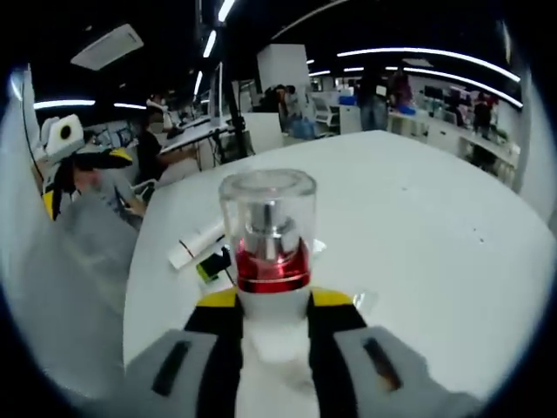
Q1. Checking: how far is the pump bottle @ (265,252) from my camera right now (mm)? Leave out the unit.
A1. 74

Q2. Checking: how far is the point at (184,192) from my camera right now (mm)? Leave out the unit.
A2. 490

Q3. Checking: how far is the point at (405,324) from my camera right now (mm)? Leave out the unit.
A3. 132

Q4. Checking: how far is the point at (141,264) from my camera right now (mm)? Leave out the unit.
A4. 261

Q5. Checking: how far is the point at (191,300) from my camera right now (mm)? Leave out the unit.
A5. 201

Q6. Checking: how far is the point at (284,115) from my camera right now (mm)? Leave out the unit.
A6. 3995

